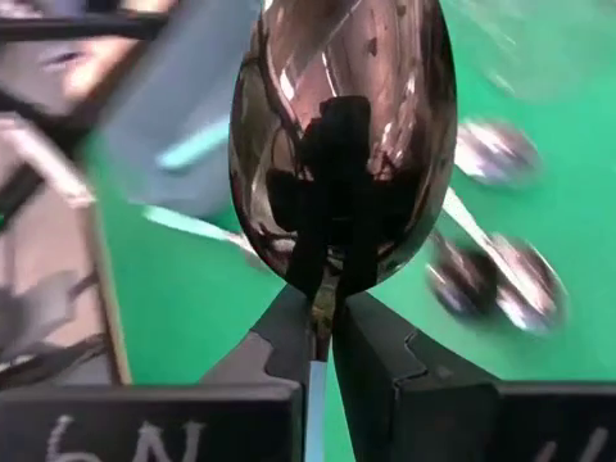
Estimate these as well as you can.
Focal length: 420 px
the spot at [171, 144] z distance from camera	460mm
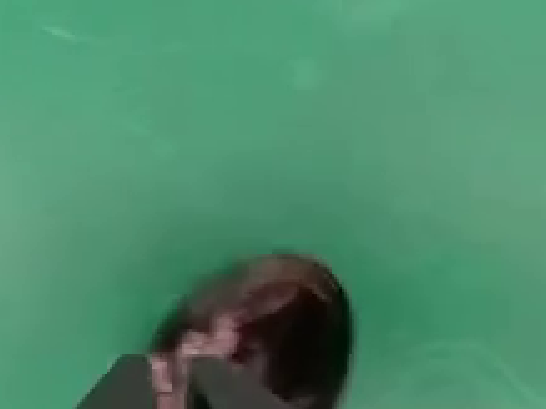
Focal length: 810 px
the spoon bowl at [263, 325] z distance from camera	171mm
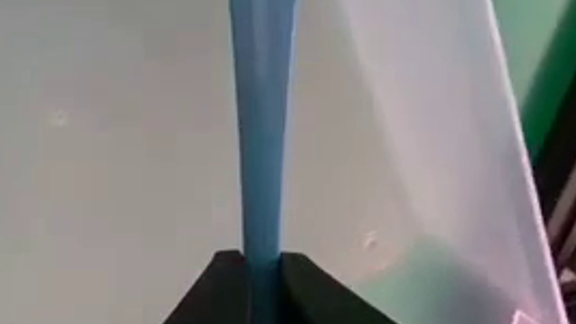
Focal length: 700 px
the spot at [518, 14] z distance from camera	241mm
